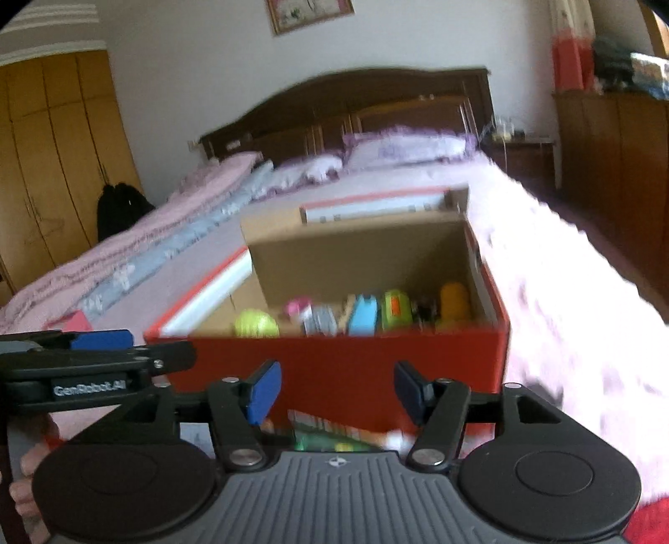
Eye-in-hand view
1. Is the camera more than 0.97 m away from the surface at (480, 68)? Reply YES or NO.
YES
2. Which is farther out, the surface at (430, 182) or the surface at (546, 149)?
the surface at (546, 149)
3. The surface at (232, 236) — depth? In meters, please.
1.08 m
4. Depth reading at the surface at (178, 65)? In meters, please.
1.81 m
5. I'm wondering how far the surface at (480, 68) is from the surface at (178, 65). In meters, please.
2.28 m
